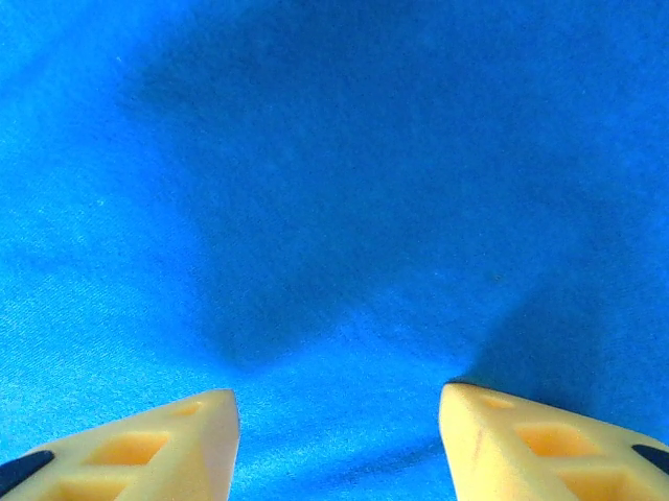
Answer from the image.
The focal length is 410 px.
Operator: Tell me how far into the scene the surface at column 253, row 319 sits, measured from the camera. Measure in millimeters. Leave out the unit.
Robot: 100
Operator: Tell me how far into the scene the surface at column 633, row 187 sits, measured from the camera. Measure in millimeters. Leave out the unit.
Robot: 69
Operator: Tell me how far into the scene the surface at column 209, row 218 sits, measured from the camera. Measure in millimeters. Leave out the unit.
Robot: 90
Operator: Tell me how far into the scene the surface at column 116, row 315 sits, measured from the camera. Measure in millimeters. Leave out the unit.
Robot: 109
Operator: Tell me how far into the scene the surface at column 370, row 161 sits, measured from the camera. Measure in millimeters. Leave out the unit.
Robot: 77
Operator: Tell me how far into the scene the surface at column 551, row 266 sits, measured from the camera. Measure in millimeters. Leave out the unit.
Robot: 78
